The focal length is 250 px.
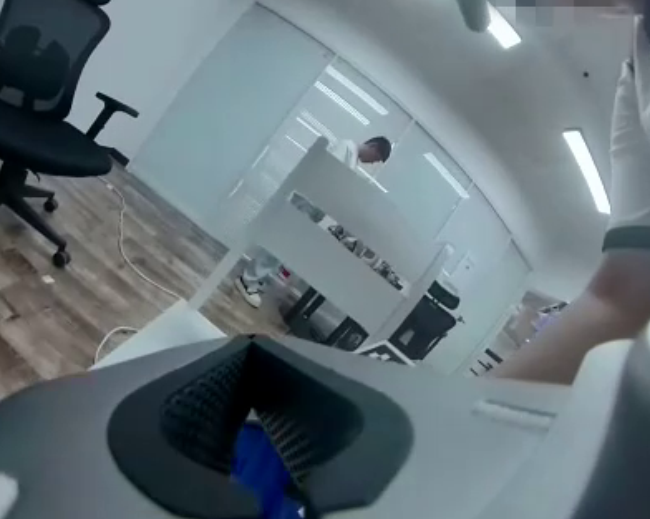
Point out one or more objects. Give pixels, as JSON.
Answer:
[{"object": "black office chair", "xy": [32, 110]}, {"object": "cloth", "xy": [266, 468]}]

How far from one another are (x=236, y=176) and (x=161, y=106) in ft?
3.649

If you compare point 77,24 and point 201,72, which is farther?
point 201,72

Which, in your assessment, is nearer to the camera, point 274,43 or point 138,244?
point 138,244

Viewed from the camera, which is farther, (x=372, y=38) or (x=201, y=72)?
(x=372, y=38)

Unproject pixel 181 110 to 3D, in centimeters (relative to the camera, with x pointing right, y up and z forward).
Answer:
(-140.2, 151.7, 194.2)

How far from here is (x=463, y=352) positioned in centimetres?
375.6

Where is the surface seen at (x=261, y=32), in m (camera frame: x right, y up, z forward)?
(-0.525, 2.393, 1.915)

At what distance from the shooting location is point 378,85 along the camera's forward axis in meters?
2.408

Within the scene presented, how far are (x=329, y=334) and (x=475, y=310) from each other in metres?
2.412

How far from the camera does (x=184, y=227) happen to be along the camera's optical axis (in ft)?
6.495

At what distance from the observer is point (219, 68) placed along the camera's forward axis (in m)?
1.923

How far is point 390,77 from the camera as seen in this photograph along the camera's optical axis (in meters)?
2.409

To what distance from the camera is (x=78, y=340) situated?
0.523 meters

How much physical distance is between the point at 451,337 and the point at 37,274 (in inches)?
167.94

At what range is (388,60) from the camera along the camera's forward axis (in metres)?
2.343

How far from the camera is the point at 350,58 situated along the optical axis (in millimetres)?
2244

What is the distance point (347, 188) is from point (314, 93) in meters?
2.391
